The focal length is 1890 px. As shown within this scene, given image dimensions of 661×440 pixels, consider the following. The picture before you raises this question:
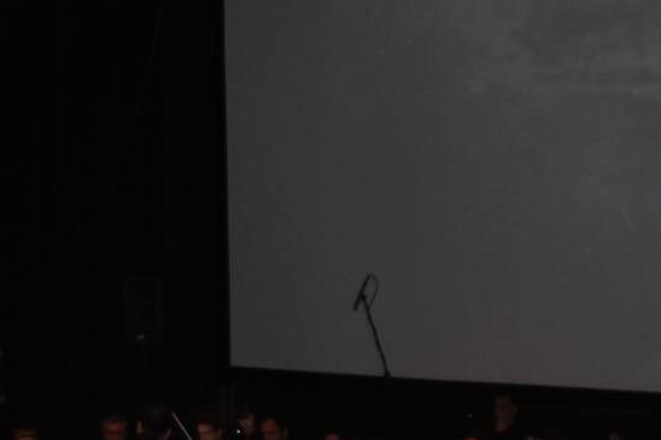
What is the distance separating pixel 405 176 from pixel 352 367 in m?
1.71

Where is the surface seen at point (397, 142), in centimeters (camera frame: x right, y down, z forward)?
(55, -63, 1552)

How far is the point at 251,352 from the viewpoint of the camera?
54.7 feet

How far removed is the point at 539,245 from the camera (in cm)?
1479

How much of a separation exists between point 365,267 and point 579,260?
6.62 ft

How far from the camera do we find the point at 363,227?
15.8 metres

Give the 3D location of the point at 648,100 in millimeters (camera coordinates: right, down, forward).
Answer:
(2374, -890, 14260)

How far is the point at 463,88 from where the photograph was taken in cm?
1518

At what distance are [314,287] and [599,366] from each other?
2.82 metres

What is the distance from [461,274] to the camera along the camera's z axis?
15198 millimetres

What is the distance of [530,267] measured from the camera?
48.6ft

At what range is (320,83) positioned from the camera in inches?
629

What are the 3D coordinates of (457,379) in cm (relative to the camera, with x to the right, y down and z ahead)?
(102, 128, 1523)

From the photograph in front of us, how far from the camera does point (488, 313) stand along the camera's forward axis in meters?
15.1

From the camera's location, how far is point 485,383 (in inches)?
593
